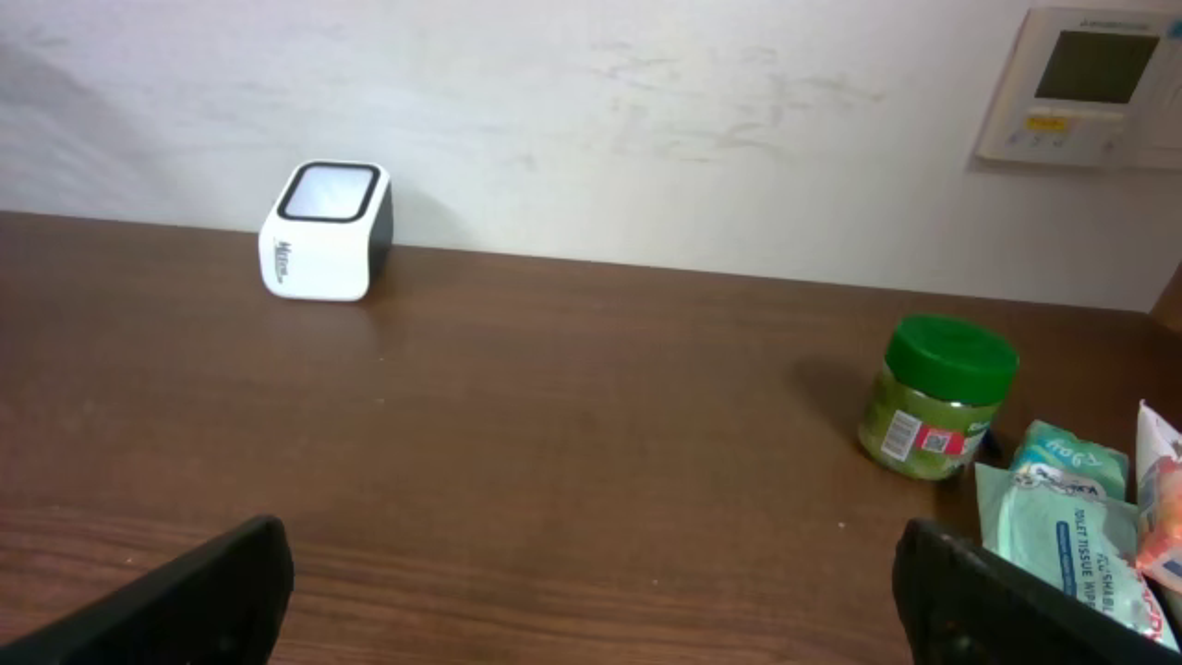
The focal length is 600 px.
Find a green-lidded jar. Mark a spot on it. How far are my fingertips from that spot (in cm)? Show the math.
Where the fingertips would meet: at (584, 550), depth ≈ 9.5 cm
Green-lidded jar: at (940, 392), depth ≈ 34.1 cm
Ahead = object depth − fingertip depth = 34.1 − 9.5 = 24.6 cm
Right of the fingertips ≈ 20.4 cm
Down from the fingertips ≈ 0.1 cm
Total distance = √(ahead² + right² + down²) = √(24.6² + 20.4² + 0.1²) = 32.0 cm
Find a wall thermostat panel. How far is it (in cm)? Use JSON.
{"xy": [1094, 84], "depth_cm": 52.2}
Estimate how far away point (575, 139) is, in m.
0.574
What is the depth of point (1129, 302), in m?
0.620
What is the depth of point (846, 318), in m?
0.558
